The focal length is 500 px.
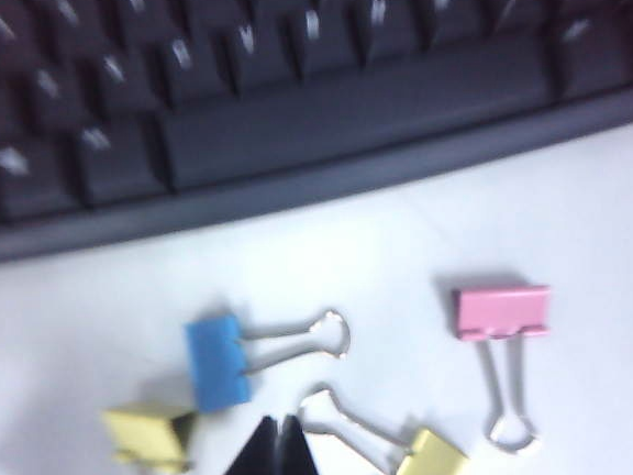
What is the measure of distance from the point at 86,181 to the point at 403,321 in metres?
0.100

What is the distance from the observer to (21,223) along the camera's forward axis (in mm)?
143

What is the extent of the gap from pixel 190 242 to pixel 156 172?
0.027m

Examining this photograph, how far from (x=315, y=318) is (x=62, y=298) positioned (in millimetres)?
79

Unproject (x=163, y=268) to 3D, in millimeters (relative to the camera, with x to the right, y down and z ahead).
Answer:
(-48, 10, 158)

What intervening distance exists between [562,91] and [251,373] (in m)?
0.123

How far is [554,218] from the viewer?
156mm

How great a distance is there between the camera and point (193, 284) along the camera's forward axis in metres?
0.157

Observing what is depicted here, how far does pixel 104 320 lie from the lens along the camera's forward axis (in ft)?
0.512

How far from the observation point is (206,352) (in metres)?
0.145

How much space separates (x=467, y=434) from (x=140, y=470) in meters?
0.096

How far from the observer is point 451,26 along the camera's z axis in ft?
0.462

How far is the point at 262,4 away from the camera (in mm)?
142

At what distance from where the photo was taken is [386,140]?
14.3 cm

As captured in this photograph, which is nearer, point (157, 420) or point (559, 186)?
point (157, 420)

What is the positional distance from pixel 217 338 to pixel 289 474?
0.072 m

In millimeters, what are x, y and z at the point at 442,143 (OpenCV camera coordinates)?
(37, -27, 144)

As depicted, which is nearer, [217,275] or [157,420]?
[157,420]

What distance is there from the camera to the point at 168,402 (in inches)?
5.87

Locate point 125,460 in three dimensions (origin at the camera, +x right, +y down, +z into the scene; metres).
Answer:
(-0.054, 0.063, 0.144)
